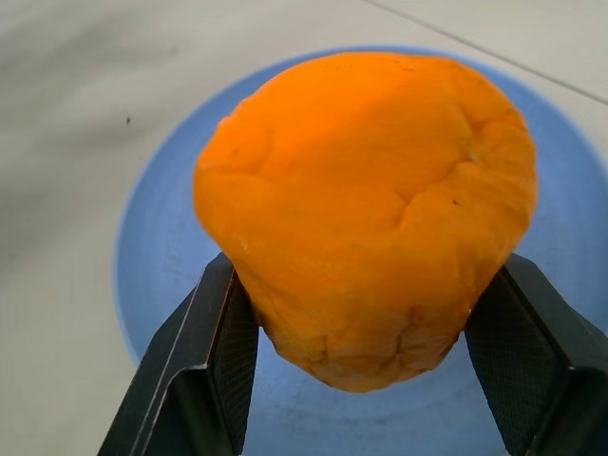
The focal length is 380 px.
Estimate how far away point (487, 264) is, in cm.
6.1
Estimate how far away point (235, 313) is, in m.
0.071
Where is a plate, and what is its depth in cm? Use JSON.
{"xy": [152, 256], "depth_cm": 17.0}
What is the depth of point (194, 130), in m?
0.204
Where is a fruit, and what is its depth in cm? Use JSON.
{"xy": [366, 208], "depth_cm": 6.0}
